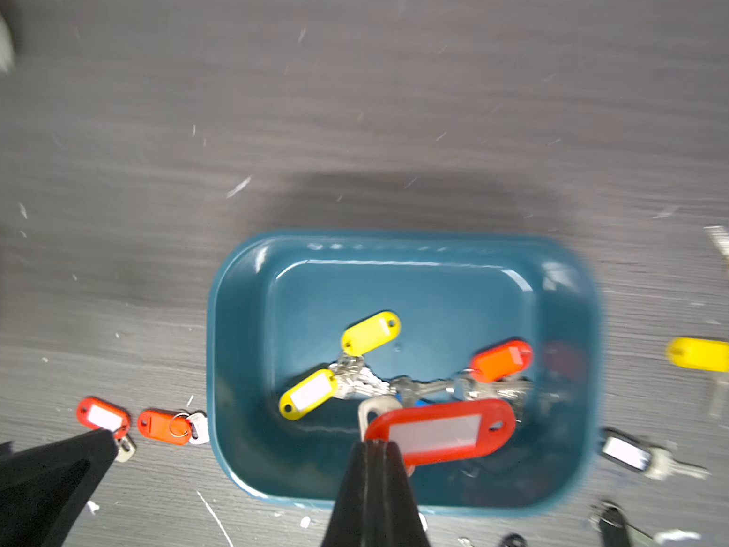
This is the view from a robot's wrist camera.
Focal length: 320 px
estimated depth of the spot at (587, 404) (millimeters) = 189
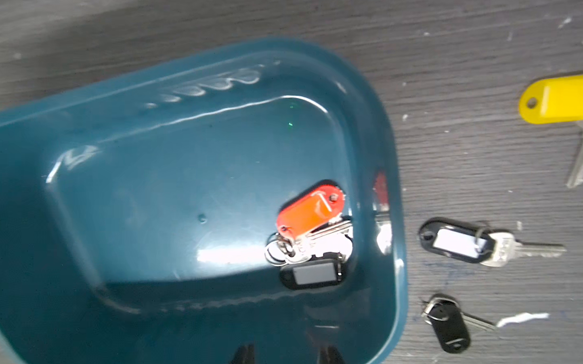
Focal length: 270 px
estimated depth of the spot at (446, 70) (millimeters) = 156
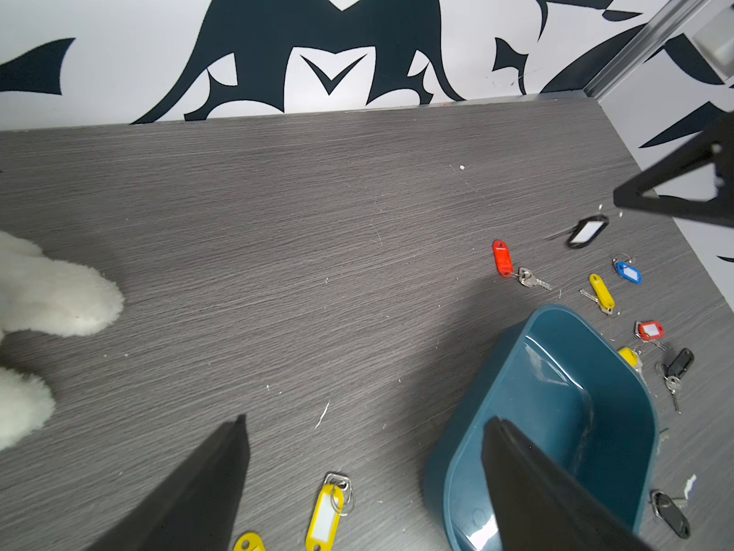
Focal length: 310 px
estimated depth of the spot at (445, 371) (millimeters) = 345
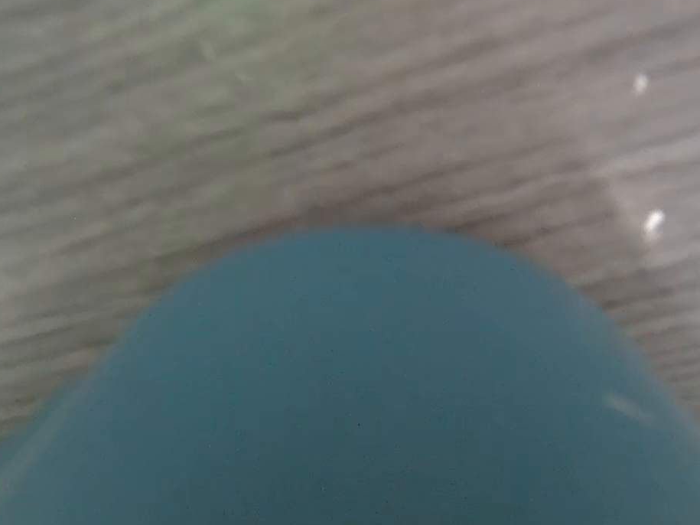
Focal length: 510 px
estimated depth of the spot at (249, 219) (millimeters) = 67
